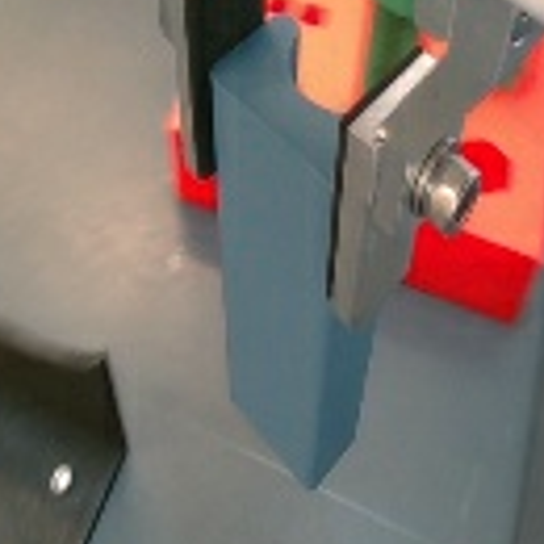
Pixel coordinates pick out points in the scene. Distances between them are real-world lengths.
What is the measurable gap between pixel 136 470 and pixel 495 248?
0.22 metres

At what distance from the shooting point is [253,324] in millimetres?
174

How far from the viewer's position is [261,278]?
0.524 ft

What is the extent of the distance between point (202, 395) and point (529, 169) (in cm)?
22.2

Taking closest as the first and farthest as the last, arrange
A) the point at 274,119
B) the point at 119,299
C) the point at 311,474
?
the point at 274,119, the point at 311,474, the point at 119,299

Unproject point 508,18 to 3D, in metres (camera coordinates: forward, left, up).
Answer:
(0.096, -0.034, 0.027)

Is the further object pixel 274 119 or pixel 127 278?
pixel 127 278

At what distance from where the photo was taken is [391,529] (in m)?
0.34

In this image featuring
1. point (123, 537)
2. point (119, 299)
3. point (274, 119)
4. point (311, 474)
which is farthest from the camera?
point (119, 299)

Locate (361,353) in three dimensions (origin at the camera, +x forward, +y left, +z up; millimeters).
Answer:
(173, -24, -16)

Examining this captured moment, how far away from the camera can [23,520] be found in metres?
0.33

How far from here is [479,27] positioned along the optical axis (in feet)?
0.33

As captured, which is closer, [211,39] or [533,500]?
[211,39]

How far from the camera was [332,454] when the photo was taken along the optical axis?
19.5cm

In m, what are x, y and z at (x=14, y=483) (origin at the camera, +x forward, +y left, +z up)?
(0.341, 0.138, -0.085)

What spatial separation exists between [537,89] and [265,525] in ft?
0.91

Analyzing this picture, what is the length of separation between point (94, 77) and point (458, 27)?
1.433 ft

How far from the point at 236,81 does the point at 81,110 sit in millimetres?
374

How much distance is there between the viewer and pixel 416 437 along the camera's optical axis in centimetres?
37.0

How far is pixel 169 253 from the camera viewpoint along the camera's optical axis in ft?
1.40

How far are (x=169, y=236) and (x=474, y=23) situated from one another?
345mm

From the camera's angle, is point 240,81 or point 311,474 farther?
point 311,474

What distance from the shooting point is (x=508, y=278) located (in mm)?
386
